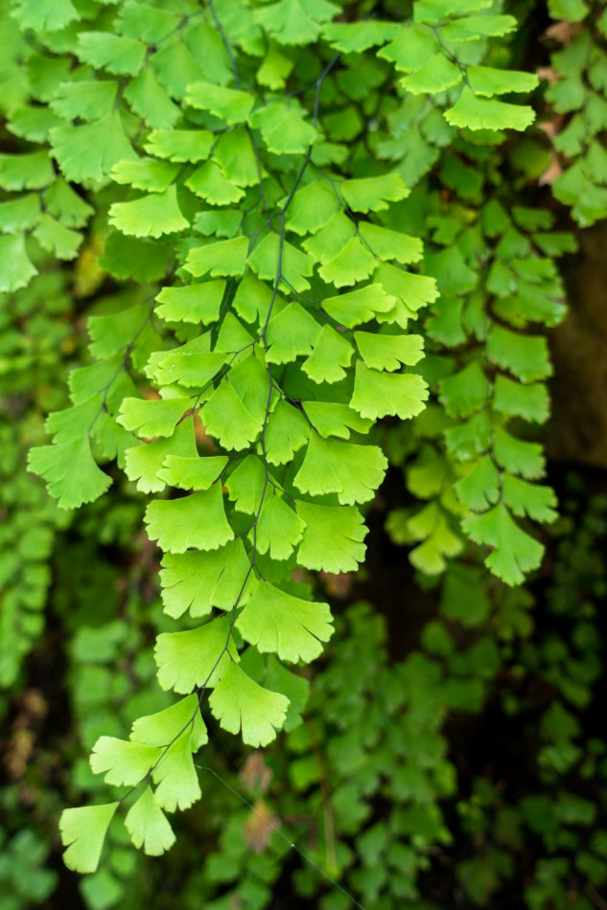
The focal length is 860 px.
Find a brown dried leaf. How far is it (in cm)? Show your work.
Location: (260, 827)
Opposite edges: (254, 852), (265, 803)
Span in the image = √((265 - 254)² + (852 - 803)²) = 50 px
Actual span ≈ 1.7 cm
Distance from the camera = focal length · actual span / span in the image = 860 · 1.7 / 50 = 29.2 cm
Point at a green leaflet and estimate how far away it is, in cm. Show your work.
Location: (285, 624)
Opposite edges: (243, 610), (328, 638)
Span in the image = √((328 - 243)² + (638 - 610)²) = 89 px
Actual span ≈ 1.8 cm
Distance from the camera = focal length · actual span / span in the image = 860 · 1.8 / 89 = 17.4 cm
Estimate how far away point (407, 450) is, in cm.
25.5
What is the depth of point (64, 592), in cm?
40.1
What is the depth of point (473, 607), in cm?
28.0
